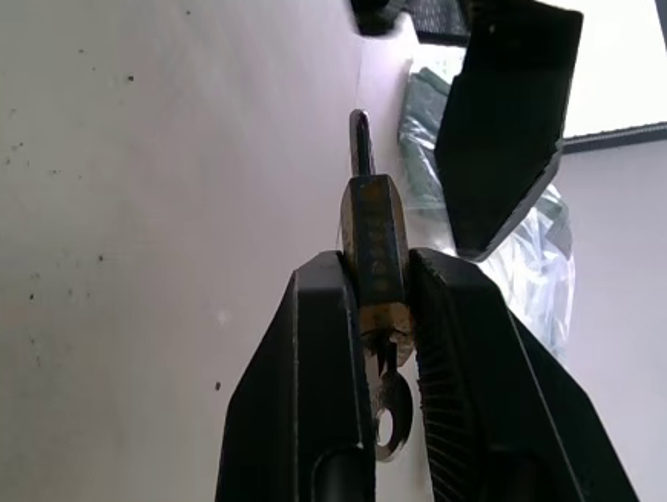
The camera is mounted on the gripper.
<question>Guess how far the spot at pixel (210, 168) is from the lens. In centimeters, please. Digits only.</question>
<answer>24.7</answer>
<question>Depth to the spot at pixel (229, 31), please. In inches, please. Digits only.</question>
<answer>10.9</answer>
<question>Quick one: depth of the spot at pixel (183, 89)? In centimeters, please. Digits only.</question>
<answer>23.6</answer>
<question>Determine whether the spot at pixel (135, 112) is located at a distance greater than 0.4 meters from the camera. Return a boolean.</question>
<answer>false</answer>
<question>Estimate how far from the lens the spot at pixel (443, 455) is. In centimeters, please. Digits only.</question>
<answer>7.3</answer>
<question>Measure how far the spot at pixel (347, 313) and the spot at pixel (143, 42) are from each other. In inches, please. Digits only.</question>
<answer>6.9</answer>
